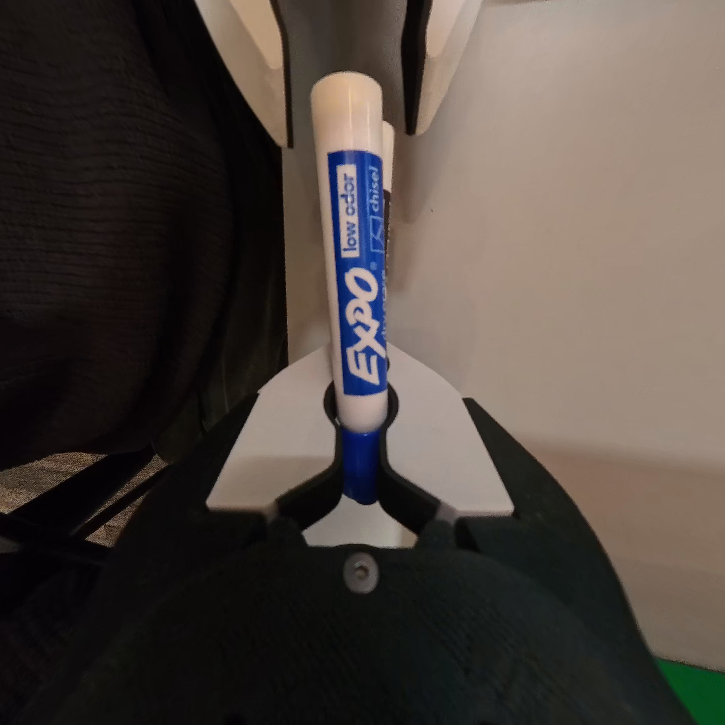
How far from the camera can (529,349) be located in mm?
176

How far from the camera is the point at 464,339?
181 millimetres

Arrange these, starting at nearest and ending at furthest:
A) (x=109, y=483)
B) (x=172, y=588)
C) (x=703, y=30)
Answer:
1. (x=172, y=588)
2. (x=703, y=30)
3. (x=109, y=483)

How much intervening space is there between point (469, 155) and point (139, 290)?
0.20 meters

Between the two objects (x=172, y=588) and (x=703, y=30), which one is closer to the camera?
(x=172, y=588)

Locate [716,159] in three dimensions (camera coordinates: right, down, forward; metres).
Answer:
(0.167, -0.096, 0.143)

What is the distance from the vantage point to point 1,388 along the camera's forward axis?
16.0 centimetres

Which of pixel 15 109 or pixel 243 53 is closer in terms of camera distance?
pixel 243 53

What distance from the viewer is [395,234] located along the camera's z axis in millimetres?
174

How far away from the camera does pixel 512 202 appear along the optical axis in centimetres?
16.1

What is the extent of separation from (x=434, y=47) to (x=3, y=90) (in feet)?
0.65

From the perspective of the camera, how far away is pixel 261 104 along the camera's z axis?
8.6cm

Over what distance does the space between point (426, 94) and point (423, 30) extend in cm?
1.4

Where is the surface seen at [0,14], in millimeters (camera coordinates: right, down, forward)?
(-157, -150, 132)

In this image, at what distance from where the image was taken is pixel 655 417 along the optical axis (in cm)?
17.3

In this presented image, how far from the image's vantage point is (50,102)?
145 mm

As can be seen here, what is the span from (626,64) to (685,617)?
0.32 meters

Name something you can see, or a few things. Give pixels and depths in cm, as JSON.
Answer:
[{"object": "blue marker", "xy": [353, 243], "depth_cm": 8.0}]
